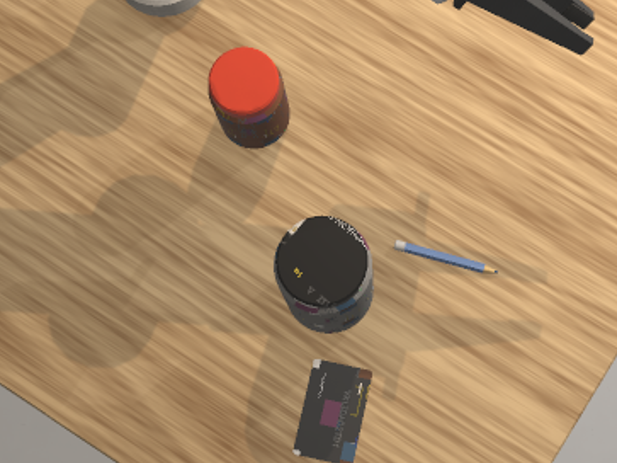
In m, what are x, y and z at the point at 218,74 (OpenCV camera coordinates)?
(-0.076, -0.133, 1.090)

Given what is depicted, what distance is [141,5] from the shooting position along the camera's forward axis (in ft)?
3.912

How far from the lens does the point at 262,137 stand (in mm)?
1145

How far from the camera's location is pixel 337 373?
1.133 meters

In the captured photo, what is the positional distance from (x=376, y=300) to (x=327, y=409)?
0.106 m

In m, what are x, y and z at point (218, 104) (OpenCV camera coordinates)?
(-0.076, -0.107, 1.086)

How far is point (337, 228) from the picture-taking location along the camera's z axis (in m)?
1.015

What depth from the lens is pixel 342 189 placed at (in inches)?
46.03

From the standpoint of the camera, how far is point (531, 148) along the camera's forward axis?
116.7 centimetres

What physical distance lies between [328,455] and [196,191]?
268 millimetres

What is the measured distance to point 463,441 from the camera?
1115mm

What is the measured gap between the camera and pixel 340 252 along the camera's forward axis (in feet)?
3.317
